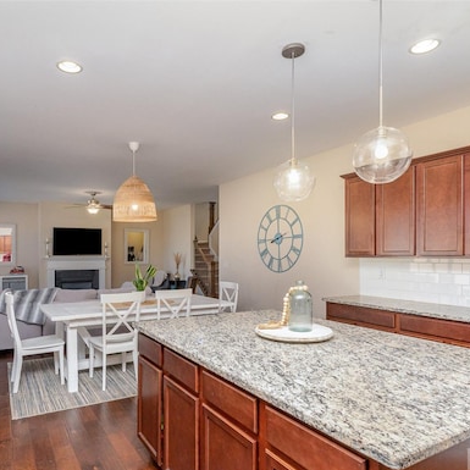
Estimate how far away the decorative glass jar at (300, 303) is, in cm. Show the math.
Endpoints: (300, 282), (300, 332)
Real size ≈ 27.7 cm
Size in pixels = 332 − 282 = 50 px
Focal length ≈ 380 px
Depth = focal length × real size / size in pixels = 380 × 27.7 / 50 = 210.5 cm
